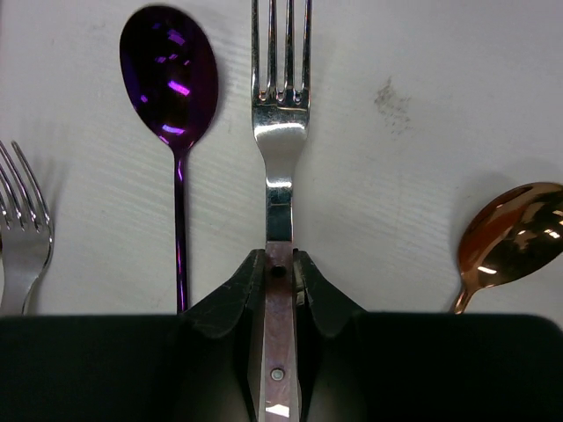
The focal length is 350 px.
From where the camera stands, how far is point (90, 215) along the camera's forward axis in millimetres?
159

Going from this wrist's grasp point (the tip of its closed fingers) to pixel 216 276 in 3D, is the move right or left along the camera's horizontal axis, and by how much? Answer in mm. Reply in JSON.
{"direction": "left", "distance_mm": 29}

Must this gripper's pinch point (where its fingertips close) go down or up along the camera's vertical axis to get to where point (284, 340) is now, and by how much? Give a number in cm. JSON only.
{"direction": "down", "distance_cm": 3.8}

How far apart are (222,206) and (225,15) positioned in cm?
8.3

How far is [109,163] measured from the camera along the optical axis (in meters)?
0.156

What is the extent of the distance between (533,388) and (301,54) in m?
0.146

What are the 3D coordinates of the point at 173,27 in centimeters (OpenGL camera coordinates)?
(-3.9, 6.8, -12.8)

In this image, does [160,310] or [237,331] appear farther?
[160,310]

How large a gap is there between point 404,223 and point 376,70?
69mm

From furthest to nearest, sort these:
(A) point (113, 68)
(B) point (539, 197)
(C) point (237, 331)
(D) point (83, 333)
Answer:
(A) point (113, 68) > (B) point (539, 197) > (C) point (237, 331) > (D) point (83, 333)

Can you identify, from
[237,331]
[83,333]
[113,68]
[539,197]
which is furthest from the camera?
[113,68]

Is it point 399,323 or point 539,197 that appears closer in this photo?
point 399,323

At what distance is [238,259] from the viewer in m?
0.160

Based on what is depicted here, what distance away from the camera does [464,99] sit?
15.1 cm

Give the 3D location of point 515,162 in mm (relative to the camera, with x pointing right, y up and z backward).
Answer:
(106, 21, -153)

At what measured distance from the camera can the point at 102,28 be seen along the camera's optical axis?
0.150 meters

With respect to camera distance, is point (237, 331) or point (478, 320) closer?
point (478, 320)

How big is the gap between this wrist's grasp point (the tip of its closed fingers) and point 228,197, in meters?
0.036

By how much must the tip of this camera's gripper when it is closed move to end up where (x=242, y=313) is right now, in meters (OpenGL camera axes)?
(-0.008, -0.003, 0.070)

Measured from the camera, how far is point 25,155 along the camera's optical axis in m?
0.156

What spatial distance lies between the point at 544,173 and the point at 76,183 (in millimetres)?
211

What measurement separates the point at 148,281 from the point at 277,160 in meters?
0.083

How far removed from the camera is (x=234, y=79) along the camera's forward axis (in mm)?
151

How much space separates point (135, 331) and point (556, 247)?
6.09 inches

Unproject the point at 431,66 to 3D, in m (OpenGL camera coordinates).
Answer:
(0.067, 0.062, -0.149)

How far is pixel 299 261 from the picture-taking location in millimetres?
124

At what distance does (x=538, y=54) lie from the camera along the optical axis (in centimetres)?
14.8
